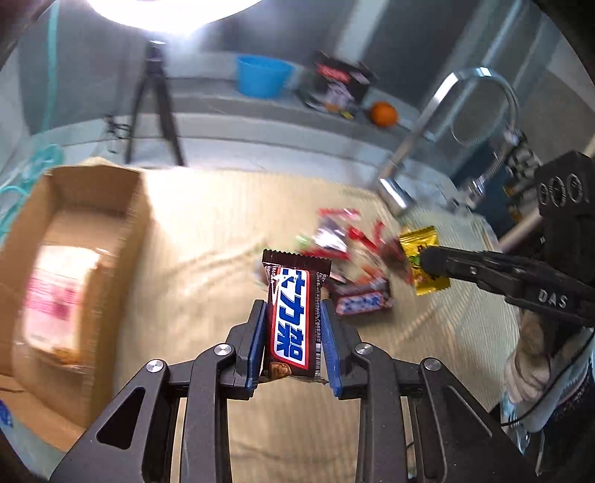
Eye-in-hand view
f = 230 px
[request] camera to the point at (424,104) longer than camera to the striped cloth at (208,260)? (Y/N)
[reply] Y.
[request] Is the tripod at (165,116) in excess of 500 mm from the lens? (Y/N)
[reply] N.
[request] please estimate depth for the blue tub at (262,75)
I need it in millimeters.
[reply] 307
